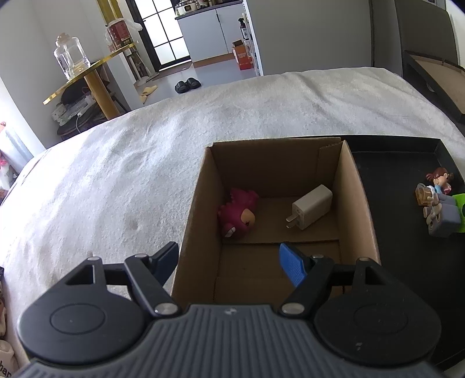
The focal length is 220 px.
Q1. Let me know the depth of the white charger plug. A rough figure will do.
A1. 9 inches

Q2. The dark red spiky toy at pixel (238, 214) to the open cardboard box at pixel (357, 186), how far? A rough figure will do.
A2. 5 inches

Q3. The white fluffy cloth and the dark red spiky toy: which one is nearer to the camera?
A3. The dark red spiky toy

